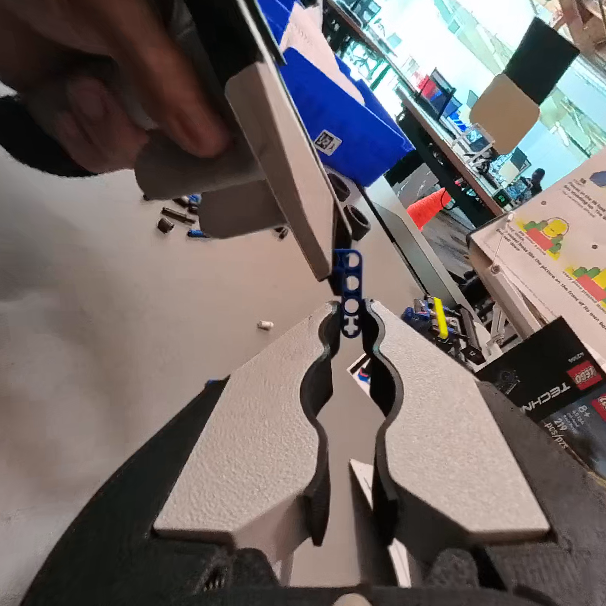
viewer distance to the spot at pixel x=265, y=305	12.6 in.
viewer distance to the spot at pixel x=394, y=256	23.3 in.
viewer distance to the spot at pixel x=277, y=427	3.2 in.
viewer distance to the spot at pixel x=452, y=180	79.5 in.
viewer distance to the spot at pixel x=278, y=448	3.0 in.
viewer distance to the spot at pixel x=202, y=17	5.2 in.
